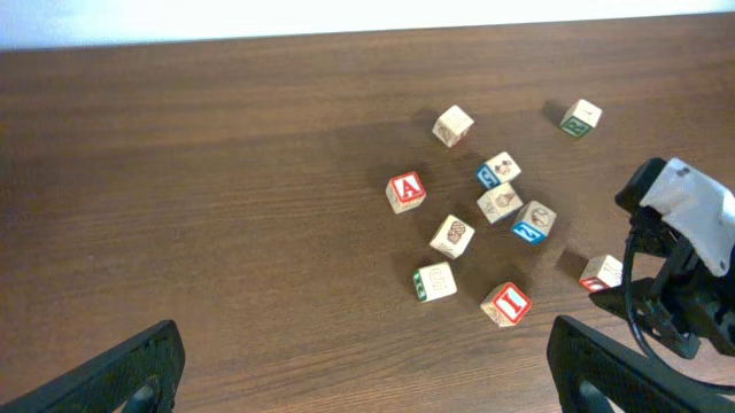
how wide the block located at (x=450, y=241) is? Tell me briefly.

I'd estimate 32 mm.

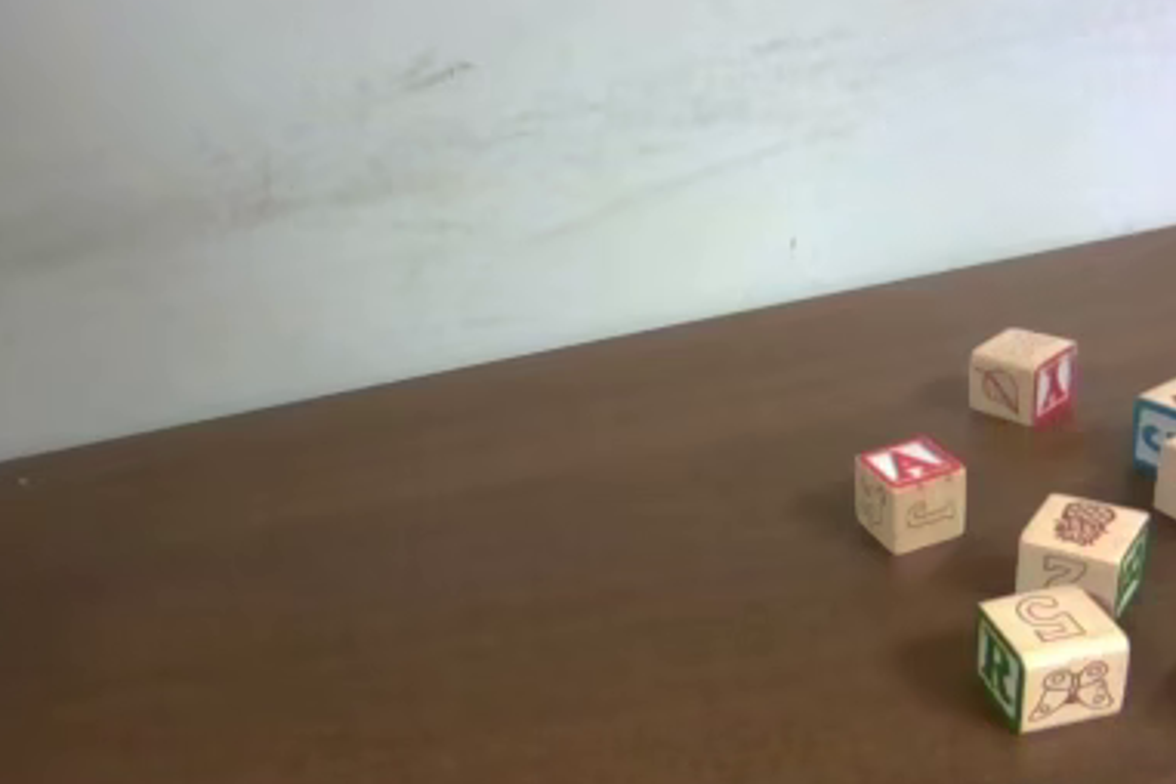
how wide the cube located at (x=1050, y=634) is? Tell me briefly.

I'd estimate 42 mm.

